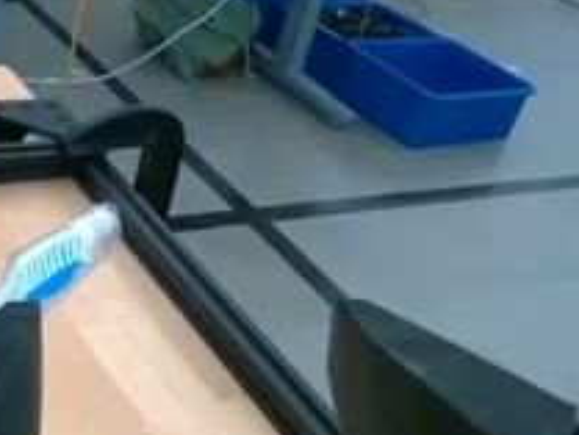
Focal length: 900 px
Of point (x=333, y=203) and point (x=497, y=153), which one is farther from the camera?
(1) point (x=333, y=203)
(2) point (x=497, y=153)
(2)
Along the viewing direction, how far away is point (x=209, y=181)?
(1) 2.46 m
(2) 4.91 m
(1)
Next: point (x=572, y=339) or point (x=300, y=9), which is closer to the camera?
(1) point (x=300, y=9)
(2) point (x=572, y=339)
(2)
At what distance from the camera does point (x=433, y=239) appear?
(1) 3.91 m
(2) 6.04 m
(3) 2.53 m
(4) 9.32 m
(3)
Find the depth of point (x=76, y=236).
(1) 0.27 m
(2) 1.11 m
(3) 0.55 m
(1)
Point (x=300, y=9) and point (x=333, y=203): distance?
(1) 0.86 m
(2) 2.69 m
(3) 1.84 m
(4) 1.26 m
(1)
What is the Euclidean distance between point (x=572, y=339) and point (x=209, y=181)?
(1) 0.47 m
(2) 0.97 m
(2)
